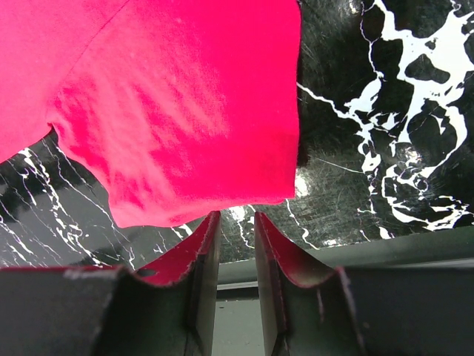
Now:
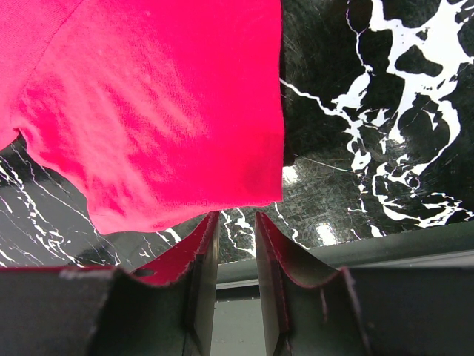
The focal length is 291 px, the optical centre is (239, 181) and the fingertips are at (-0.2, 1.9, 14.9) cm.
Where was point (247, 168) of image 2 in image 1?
[263, 166]
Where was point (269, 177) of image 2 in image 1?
[284, 176]
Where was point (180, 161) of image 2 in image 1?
[199, 158]
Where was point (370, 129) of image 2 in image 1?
[381, 132]
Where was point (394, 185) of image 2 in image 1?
[403, 187]
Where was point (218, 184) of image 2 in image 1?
[234, 180]
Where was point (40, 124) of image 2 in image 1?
[72, 120]
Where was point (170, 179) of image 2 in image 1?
[189, 175]
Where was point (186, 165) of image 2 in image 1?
[205, 162]
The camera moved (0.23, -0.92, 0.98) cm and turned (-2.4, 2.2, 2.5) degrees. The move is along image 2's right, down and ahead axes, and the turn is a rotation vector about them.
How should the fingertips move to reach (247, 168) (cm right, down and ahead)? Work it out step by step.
Match in image 1: (263, 166)
Lens distortion: small
Without the rotation = (263, 166) rotated by (2.4, -2.2, -2.5) degrees = (251, 153)
Parallax in y = 153 - 168 = -15 px
Pixels from centre = 153 - 181 = -28 px
Depth = (focal length * move down - pixels from centre * move ahead) / parallax = (291 * (-0.92) - (-28) * 0.98) / (-15) = (-267.72 - (-27.44)) / (-15) = -240.28 / (-15) = 16.0 cm
Right of the camera = (x - centre x) * depth / focal length = (247 - 239) * 16.0 / 291 = 0.4 cm
Down from the camera = (y - centre y) * depth / focal length = (168 - 181) * 16.0 / 291 = -0.7 cm
From the fingertips = (right, down, depth) - fingertips = (0.4, -0.7, 16.0) - (-0.2, 1.9, 14.9) = (0.6, -2.6, 1.1) cm
Between the fingers? no
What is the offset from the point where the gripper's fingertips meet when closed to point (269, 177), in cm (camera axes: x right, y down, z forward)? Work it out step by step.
Match in image 1: (284, 176)
Lens distortion: small
Without the rotation = (284, 176) rotated by (2.4, -2.2, -2.5) degrees = (272, 162)
Parallax in y = 162 - 177 = -15 px
Pixels from centre = 162 - 181 = -19 px
Depth = (focal length * move down - pixels from centre * move ahead) / parallax = (291 * (-0.92) - (-19) * 0.98) / (-15) = (-267.72 - (-18.62)) / (-15) = -249.1 / (-15) = 16.6 cm
Right of the camera = (x - centre x) * depth / focal length = (269 - 239) * 16.6 / 291 = 1.7 cm
Down from the camera = (y - centre y) * depth / focal length = (177 - 181) * 16.6 / 291 = -0.2 cm
From the fingertips = (right, down, depth) - fingertips = (1.7, -0.2, 16.6) - (-0.2, 1.9, 14.9) = (1.9, -2.1, 1.7) cm
Between the fingers? no
